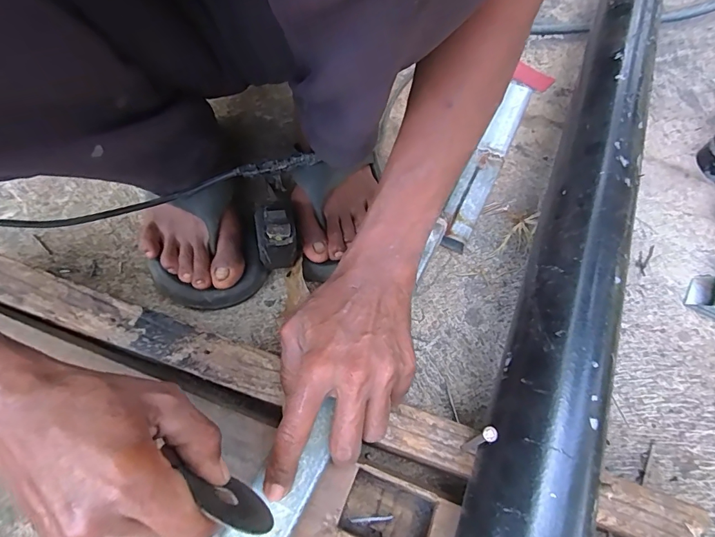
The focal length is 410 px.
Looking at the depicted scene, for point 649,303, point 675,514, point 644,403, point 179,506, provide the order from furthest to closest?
point 649,303 → point 644,403 → point 675,514 → point 179,506

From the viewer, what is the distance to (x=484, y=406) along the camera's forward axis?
360mm

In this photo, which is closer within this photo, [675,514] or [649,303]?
[675,514]

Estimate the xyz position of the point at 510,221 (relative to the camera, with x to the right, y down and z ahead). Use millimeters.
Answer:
(175, -53, 449)

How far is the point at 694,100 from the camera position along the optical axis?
0.530m

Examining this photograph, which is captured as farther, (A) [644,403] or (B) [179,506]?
(A) [644,403]

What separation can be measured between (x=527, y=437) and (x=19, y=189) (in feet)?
1.849

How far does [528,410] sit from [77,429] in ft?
0.788

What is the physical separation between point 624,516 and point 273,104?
0.551 m

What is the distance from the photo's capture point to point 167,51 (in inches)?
11.67

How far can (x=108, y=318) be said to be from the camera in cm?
35.2

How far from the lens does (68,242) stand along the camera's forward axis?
0.453 m

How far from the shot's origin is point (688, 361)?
14.47 inches

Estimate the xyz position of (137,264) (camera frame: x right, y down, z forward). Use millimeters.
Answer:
(-223, -4, 439)

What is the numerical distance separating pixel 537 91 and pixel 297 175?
0.370 m

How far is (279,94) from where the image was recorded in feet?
1.772

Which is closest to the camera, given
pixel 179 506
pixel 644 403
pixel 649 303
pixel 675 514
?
pixel 179 506

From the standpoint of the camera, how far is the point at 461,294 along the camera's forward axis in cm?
41.2

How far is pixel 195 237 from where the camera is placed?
0.407 m

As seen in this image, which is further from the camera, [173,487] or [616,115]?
[616,115]

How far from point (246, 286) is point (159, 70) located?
0.189 metres

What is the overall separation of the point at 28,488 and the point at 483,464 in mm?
239

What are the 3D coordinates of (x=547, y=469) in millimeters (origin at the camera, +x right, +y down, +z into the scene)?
(108, 113, 221)
